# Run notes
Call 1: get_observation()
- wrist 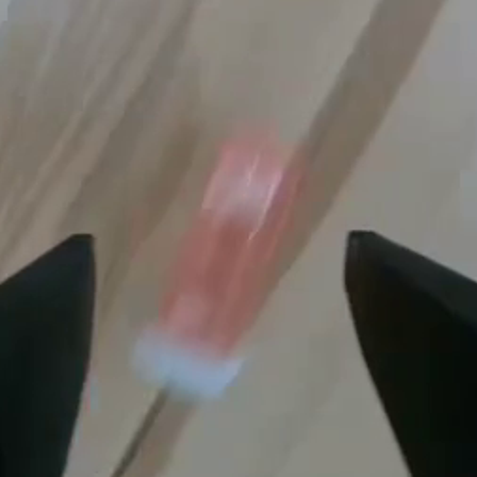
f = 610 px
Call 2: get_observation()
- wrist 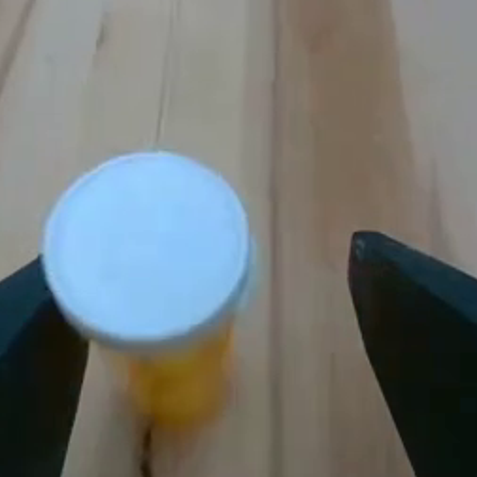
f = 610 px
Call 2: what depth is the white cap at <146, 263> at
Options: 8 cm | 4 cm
8 cm
